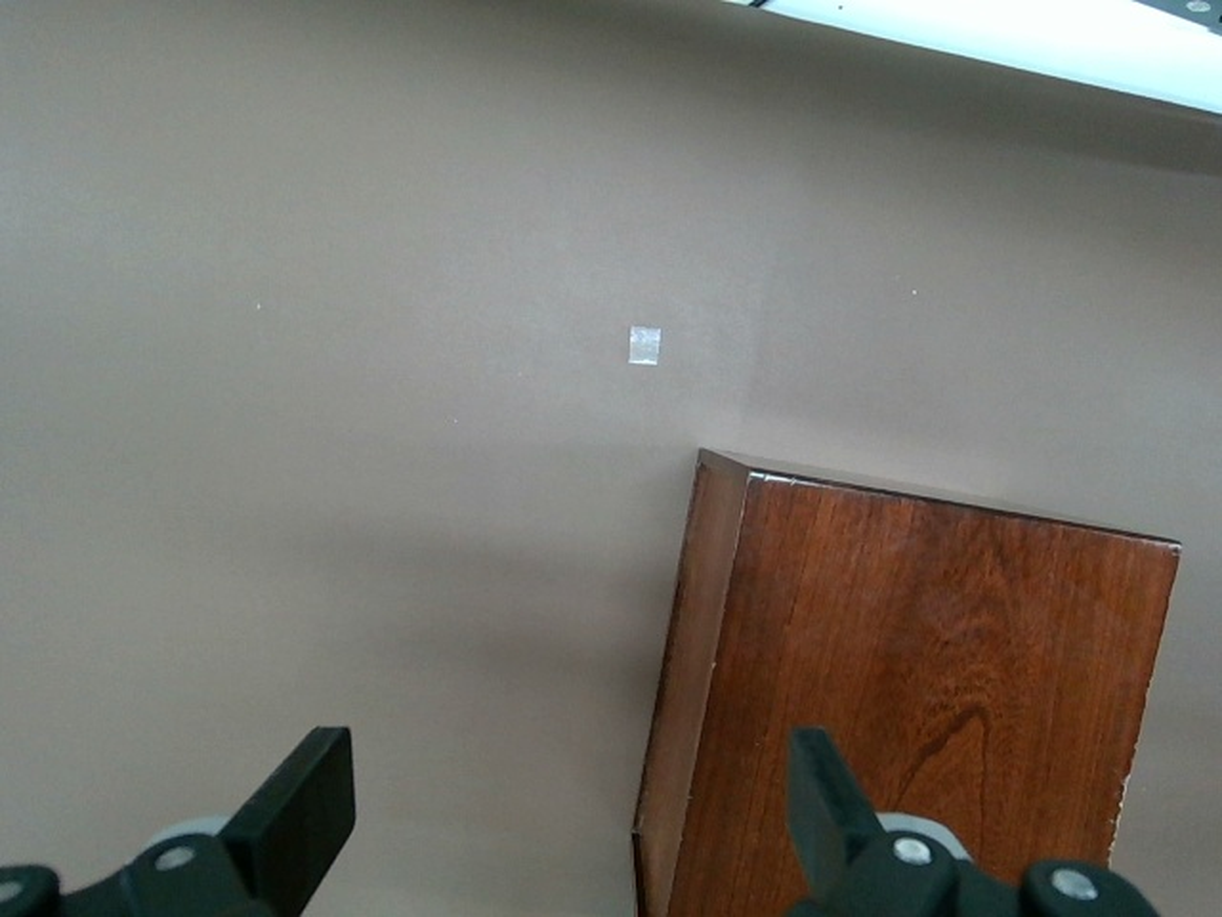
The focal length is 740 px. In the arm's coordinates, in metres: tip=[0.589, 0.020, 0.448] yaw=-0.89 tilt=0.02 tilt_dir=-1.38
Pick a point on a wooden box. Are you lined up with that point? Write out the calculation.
Wooden box: pixel (919, 688)
Spot straight below the gripper: (593, 487)
Offset right in the picture ≈ 0.188 m
Offset up in the picture ≈ -0.094 m
Picture right, in the arm's axes = (cos(yaw), sin(yaw)) = (cos(-0.89), sin(-0.89)) = (0.629, -0.777)
Picture up, in the arm's axes = (-sin(yaw), cos(yaw)) = (0.777, 0.629)
Move = offset right × picture right + offset up × picture up = 0.188 × (0.629, -0.777) + (-0.094) × (0.777, 0.629) = (0.045, -0.205) m
New position = tip + move = (0.589, 0.020) + (0.045, -0.205) = (0.634, -0.185) m
Length of the move = √(0.045² + (-0.205)²) = 0.210 m
Lined up (within 0.02 m)? 0.210 ≥ 0.02, so no
